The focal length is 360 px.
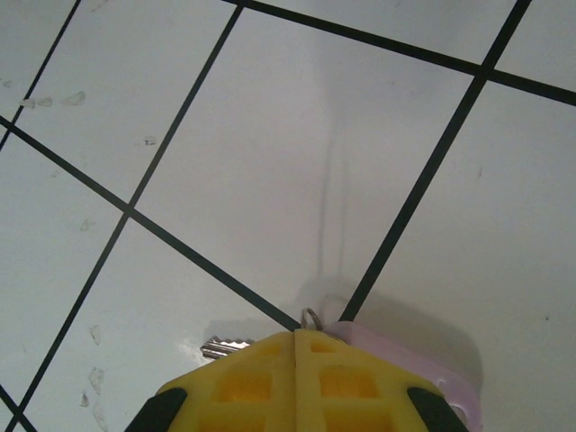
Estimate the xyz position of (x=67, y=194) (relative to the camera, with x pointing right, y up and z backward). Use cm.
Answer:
(-10.3, 1.2, -16.4)

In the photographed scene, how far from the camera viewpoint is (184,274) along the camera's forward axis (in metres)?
0.13

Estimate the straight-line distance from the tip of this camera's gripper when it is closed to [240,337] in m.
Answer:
0.04

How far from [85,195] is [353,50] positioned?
0.425 feet

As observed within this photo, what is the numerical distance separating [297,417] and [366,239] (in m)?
0.07

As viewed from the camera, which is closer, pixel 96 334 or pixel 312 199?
pixel 312 199

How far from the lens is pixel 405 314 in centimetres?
10.6

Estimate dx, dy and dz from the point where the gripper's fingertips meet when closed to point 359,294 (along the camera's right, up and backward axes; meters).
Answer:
(0.020, 0.011, -0.018)

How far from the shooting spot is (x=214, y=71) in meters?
0.15

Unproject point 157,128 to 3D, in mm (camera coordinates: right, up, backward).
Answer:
(-56, 39, -152)

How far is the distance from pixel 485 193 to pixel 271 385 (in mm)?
82

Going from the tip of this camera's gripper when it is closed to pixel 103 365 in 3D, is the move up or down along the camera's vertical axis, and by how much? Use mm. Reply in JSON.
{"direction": "down", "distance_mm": 24}

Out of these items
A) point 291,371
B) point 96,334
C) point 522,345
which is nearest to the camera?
point 291,371

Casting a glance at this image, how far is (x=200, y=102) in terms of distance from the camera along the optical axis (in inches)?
5.76

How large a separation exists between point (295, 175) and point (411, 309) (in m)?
0.06

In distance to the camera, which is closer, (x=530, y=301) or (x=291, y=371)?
(x=291, y=371)

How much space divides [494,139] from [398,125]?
0.03 metres

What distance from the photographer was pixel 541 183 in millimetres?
100

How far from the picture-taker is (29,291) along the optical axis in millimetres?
162

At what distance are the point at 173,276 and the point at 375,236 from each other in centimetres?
7.7

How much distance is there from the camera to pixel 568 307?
9.2 centimetres

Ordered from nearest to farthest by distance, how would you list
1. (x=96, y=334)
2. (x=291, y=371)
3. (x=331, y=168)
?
(x=291, y=371), (x=331, y=168), (x=96, y=334)

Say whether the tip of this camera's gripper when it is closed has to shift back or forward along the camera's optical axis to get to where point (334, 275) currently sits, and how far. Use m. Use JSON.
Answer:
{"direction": "forward", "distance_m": 0.022}

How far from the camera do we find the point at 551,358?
0.09 m

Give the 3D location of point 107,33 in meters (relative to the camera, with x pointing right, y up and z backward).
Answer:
(-0.089, 0.092, -0.174)

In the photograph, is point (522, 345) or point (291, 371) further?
point (522, 345)

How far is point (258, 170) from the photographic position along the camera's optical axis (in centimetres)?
13.1
